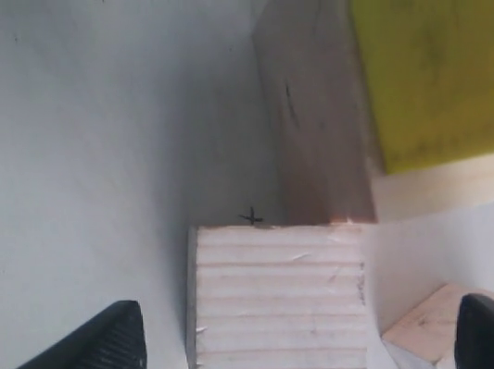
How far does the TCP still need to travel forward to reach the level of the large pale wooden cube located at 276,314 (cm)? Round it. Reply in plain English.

In the gripper's forward direction, the gap from the tips to the large pale wooden cube located at 276,314 measures 1 centimetre.

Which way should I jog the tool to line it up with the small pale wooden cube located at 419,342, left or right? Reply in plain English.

The side of the gripper that the small pale wooden cube located at 419,342 is on is the right.

